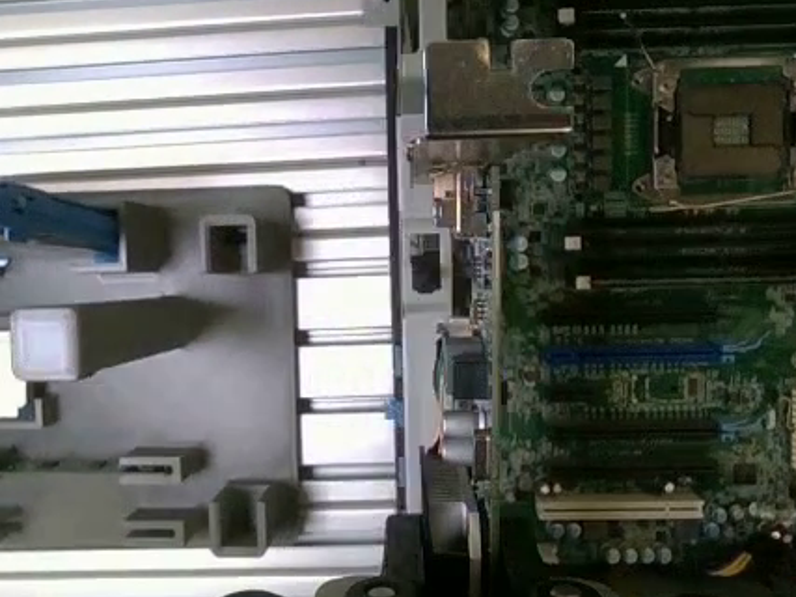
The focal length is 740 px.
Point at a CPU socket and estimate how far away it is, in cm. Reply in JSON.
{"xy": [735, 129], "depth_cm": 37.8}
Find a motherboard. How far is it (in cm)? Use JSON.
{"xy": [735, 297], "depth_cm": 38.5}
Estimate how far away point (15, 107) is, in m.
0.43
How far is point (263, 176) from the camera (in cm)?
42.0
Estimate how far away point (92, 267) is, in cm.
39.9
